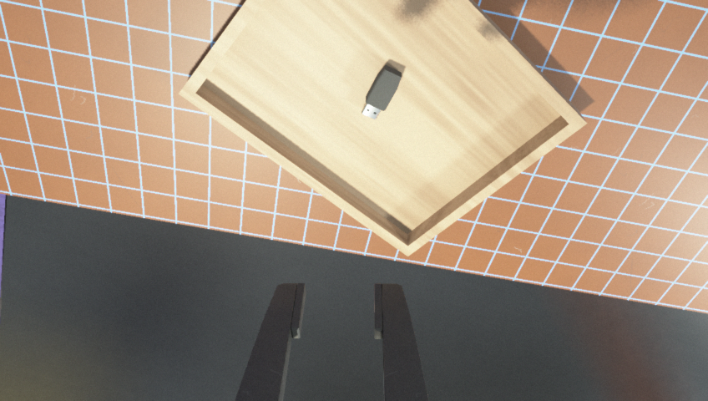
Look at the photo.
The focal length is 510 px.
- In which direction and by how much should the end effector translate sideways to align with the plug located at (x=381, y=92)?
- 1.4 cm right.
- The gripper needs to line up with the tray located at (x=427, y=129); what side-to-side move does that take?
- 3.8 cm right.
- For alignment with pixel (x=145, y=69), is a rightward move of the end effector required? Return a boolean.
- False
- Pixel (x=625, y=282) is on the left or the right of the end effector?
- Right.
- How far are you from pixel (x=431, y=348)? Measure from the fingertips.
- 22.8 cm.
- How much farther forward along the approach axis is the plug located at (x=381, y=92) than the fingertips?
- 10.7 cm.
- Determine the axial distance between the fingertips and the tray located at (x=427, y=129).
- 11.3 cm.
